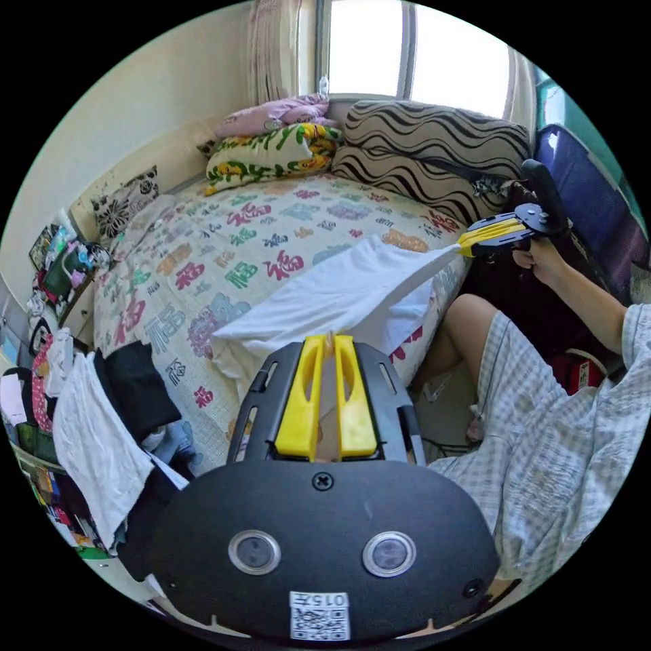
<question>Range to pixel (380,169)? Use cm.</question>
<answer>78.7 centimeters</answer>
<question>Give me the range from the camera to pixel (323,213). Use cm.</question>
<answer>68.1 centimeters</answer>
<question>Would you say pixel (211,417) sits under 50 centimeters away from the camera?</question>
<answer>yes</answer>
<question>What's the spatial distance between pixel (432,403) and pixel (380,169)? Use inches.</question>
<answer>50.3 inches</answer>
